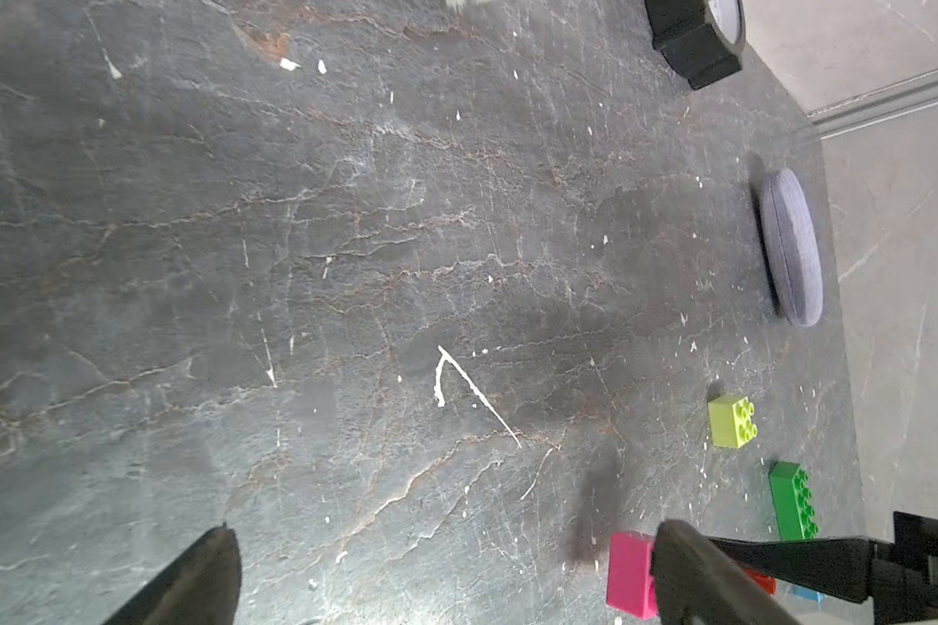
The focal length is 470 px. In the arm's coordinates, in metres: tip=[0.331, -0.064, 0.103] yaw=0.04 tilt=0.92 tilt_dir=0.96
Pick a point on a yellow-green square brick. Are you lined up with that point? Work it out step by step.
Yellow-green square brick: at (732, 419)
Spot straight below the gripper: (291, 493)
Gap right in the picture ≈ 0.340 m
Gap up in the picture ≈ 0.015 m
Picture right, in the arm's axes = (cos(yaw), sin(yaw)) = (cos(0.04), sin(0.04)) = (0.999, 0.040)
Picture up, in the arm's axes = (-sin(yaw), cos(yaw)) = (-0.040, 0.999)
Move = gap right * picture right + gap up * picture up = 0.340 * (0.999, 0.040) + 0.015 * (-0.040, 0.999) = (0.339, 0.029) m
Goal = tip + move = (0.331, -0.064) + (0.339, 0.029) = (0.670, -0.035) m
Distance to move = sqrt(0.339^2 + 0.029^2) = 0.340 m
Lined up (within 0.02 m)? 0.340 >= 0.02, so no
